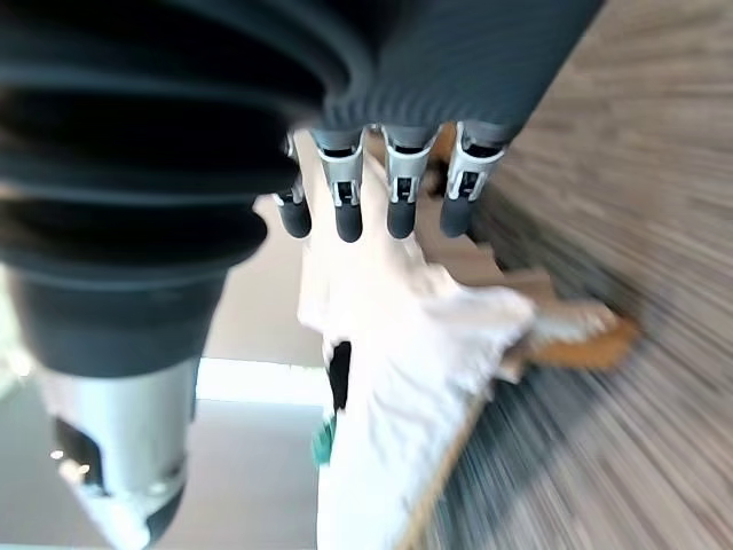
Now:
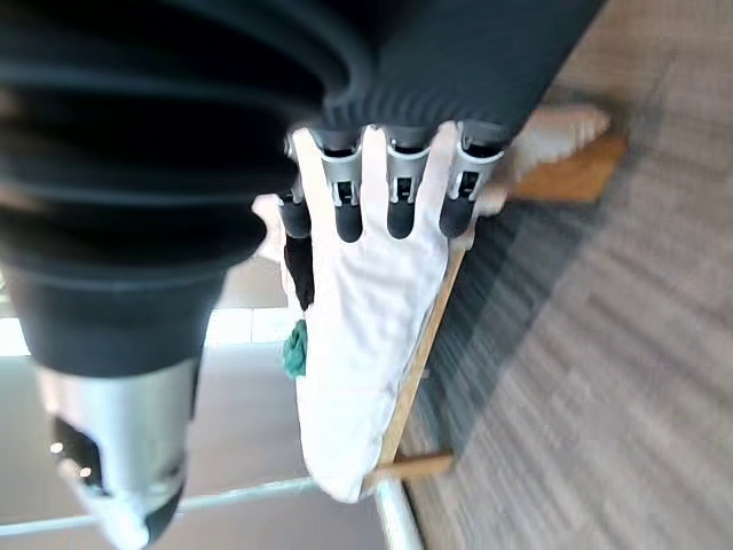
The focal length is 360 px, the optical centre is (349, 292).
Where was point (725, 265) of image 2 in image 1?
[714, 468]
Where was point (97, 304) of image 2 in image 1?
on the gripper
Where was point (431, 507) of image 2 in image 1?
out of view
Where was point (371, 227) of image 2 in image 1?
[404, 371]
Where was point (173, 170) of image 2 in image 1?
on the gripper
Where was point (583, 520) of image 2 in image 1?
out of view
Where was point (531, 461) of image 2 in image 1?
out of view
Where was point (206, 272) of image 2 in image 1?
on the gripper
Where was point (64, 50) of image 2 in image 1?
on the gripper
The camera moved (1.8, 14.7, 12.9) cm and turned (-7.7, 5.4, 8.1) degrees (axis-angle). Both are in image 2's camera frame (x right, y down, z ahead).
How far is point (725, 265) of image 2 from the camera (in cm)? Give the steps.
In image 1: (714, 468)
Lens distortion: small
Corrected for the turn = (714, 468) rotated by (7.7, -5.4, -8.1) degrees = (653, 357)
Parallax in y = 357 - 265 = 92 px
Pixels from centre = 357 - 292 = 65 px
Depth = (focal length * move down - pixels from centre * move ahead) / parallax = (360 * 14.7 - 65 * 12.9) / 92 = (5292 - 838.5) / 92 = 4453.5 / 92 = 48.4 cm
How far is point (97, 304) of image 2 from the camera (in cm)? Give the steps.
In image 1: it moves with the camera, so can't triangulate
Depth: about 6.6 cm
